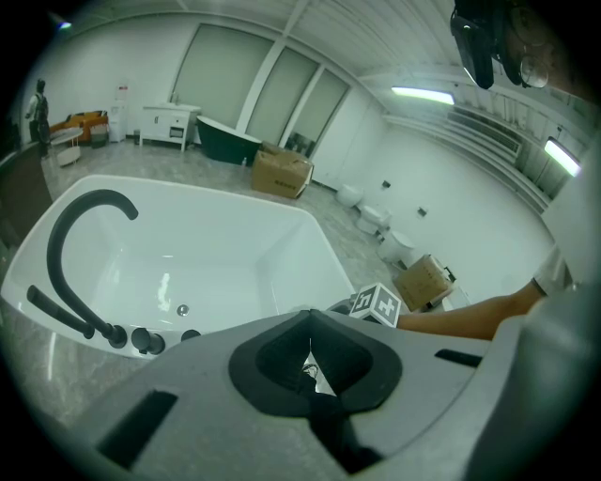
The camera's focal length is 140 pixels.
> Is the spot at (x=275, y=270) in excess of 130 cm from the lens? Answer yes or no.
no
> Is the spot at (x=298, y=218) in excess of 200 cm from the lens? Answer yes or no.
no
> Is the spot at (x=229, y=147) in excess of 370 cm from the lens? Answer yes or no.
no
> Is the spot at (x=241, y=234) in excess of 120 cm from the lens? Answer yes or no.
no
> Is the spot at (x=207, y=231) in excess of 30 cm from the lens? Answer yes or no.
yes
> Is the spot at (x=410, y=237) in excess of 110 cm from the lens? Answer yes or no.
yes
